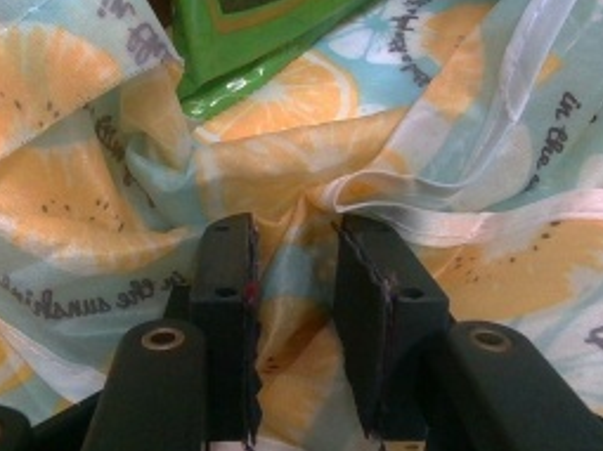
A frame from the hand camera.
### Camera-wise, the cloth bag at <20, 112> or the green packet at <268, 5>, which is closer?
cloth bag

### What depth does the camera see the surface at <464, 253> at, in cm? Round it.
10

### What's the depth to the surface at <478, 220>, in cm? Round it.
10

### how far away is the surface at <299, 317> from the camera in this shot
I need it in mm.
95

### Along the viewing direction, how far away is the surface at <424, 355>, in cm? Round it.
8

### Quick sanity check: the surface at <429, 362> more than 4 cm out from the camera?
Yep.

